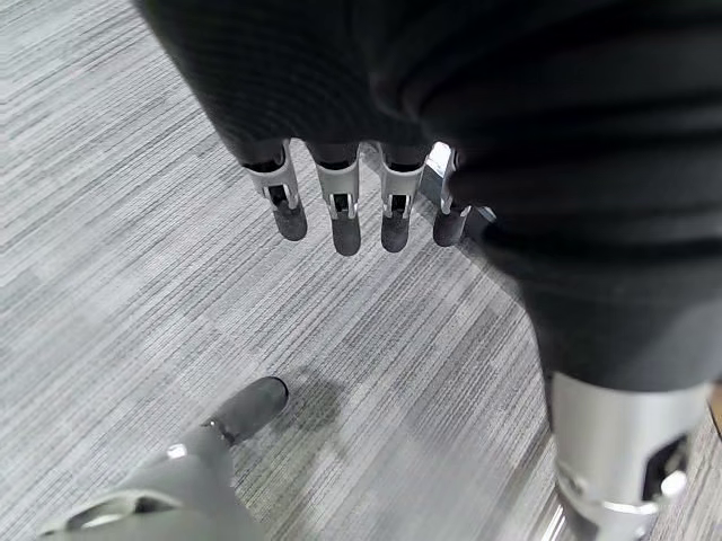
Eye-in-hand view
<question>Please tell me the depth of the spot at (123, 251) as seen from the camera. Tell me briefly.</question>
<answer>Roughly 0.549 metres from the viewpoint.</answer>
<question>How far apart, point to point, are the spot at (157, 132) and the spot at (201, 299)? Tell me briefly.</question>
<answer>Estimated: 0.298 metres.</answer>
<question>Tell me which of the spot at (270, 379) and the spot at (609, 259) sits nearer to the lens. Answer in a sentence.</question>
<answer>It looks like the spot at (609, 259) is nearer.</answer>
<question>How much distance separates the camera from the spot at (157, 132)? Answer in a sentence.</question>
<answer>It's roughly 0.597 metres from the lens.</answer>
